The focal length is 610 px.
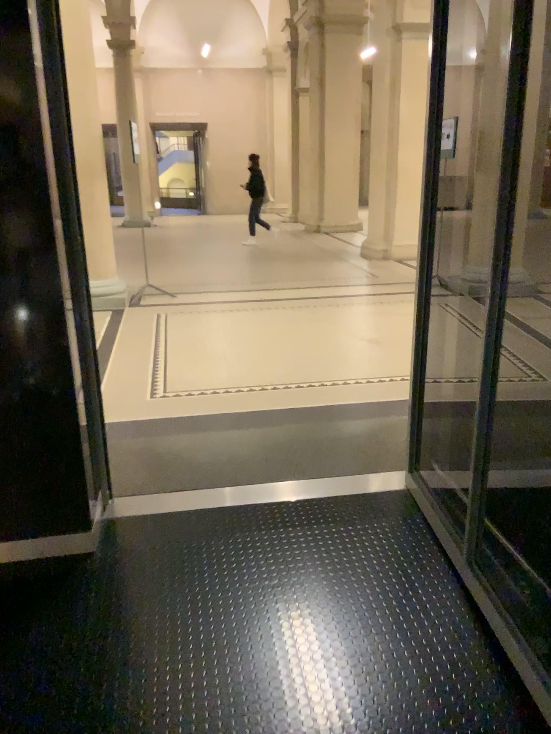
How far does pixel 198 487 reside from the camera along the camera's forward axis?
2.76m

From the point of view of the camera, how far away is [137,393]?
391 centimetres

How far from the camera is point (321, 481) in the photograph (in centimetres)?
280

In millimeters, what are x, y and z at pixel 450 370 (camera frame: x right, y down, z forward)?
(1215, 75, 4230)

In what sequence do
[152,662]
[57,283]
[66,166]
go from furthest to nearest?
[66,166] → [57,283] → [152,662]

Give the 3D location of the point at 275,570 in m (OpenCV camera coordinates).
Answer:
(0.00, 0.76, 2.21)

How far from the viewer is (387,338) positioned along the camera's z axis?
492cm

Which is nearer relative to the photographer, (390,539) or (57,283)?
(57,283)

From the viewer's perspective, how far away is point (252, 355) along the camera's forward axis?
4.59 meters

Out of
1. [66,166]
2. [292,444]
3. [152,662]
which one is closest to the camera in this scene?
[152,662]

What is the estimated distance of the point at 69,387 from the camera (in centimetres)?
208

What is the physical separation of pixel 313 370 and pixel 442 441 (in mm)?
1405

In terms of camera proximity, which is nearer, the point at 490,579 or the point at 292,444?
the point at 490,579

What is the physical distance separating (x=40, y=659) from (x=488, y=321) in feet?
5.51

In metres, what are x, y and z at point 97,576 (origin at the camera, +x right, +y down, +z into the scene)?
(-0.63, 0.78, 2.19)

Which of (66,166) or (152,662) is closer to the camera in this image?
(152,662)

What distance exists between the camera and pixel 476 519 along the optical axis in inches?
86.6

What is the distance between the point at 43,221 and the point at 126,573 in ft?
4.12

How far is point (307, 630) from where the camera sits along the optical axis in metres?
1.94

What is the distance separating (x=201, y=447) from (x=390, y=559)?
4.11 feet

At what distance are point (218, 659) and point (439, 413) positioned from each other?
2032 millimetres

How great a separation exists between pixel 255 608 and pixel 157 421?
1.65 m

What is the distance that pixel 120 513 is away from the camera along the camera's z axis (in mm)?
2545
